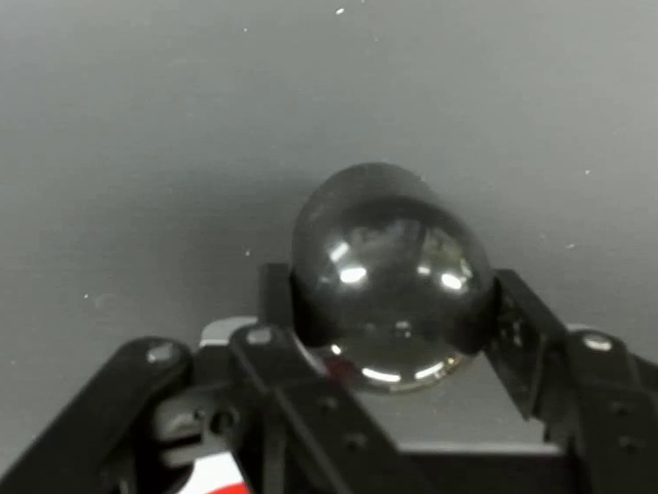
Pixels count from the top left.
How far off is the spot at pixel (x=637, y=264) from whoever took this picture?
0.262 metres
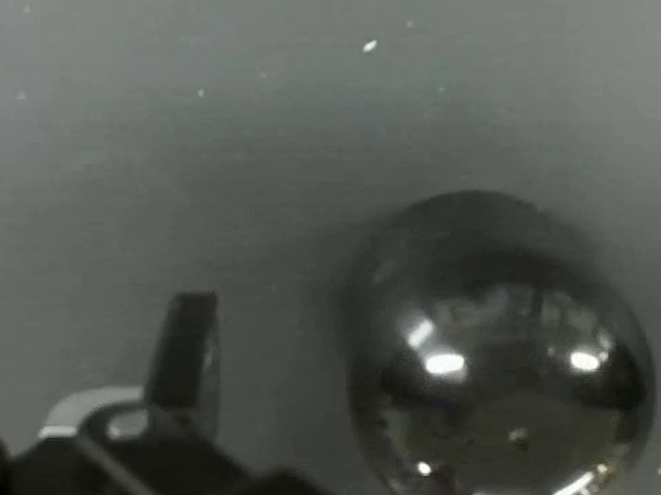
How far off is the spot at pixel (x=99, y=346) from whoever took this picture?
0.206 metres
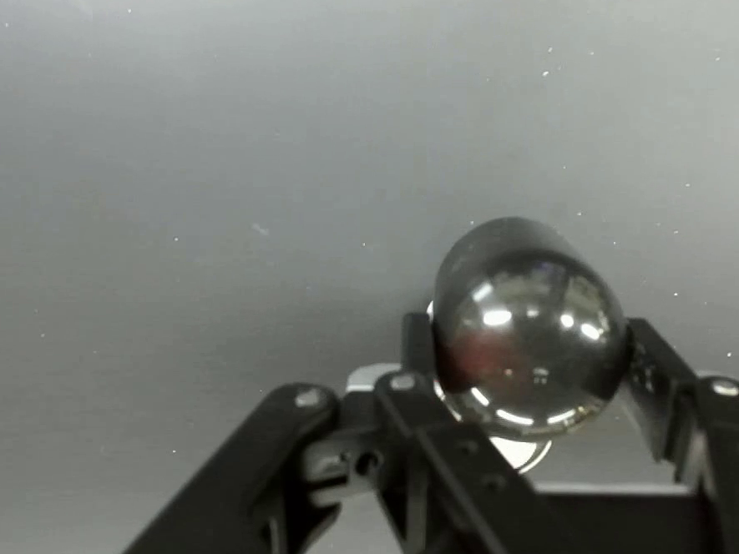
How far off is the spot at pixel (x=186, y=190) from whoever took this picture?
0.379 metres
